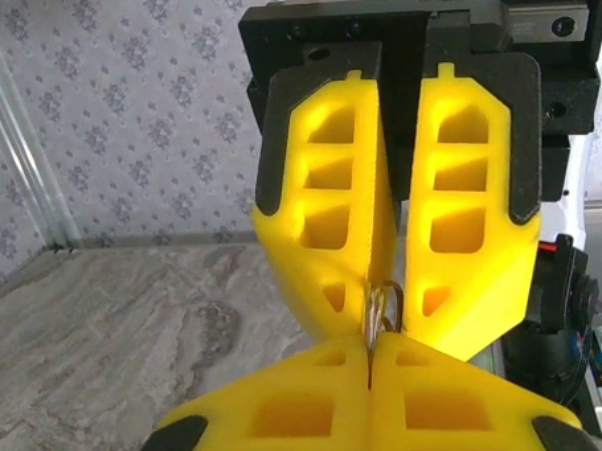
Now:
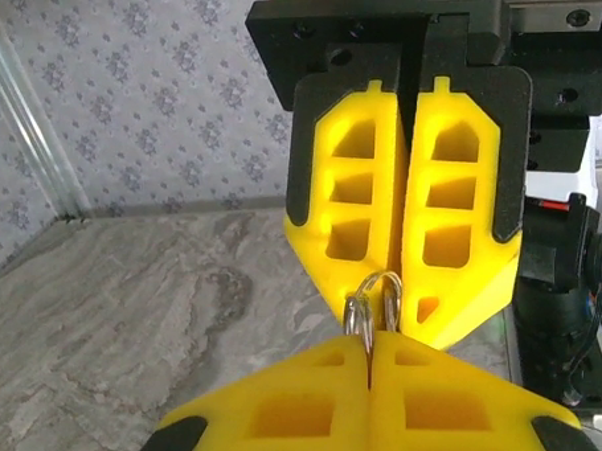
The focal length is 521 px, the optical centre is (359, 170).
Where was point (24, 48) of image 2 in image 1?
[22, 78]
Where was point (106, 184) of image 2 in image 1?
[97, 214]
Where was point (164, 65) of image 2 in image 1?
[161, 98]
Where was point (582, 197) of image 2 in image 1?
[569, 238]
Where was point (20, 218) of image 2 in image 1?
[8, 247]
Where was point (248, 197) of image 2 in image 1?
[239, 231]
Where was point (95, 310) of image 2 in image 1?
[80, 343]
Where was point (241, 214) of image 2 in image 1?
[232, 248]
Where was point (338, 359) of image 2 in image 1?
on the gripper
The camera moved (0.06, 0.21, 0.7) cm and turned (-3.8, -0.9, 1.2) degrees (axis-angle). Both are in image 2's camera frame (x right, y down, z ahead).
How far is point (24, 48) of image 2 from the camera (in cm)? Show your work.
Match in image 1: (22, 78)
Lens distortion: small
Without the rotation = (22, 78) rotated by (3.8, 0.9, -1.2) degrees = (27, 50)
Shift in x = 27 - 24 = 3 px, too small to triangulate
Depth by eye ~ 80.5 cm
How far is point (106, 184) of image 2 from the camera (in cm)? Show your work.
Match in image 1: (97, 214)
Lens distortion: small
Without the rotation = (97, 214) rotated by (3.8, 0.9, -1.2) degrees = (109, 184)
Shift in x = 109 - 106 = 3 px, too small to triangulate
Depth by eye ~ 91.6 cm
